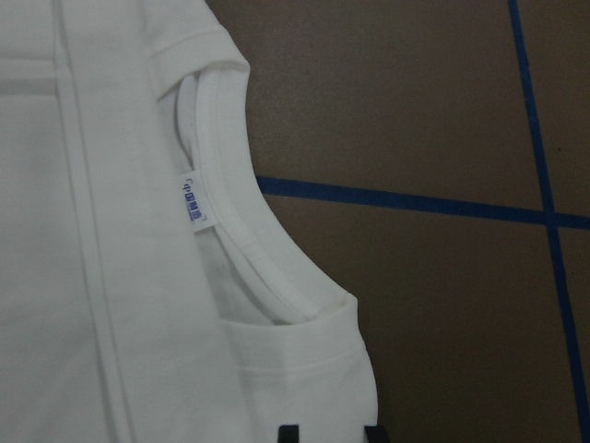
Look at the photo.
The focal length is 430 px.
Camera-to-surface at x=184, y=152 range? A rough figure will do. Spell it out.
Twenty-one centimetres

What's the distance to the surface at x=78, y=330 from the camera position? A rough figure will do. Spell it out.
Seventeen centimetres

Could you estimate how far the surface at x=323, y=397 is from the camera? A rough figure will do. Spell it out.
Twenty centimetres

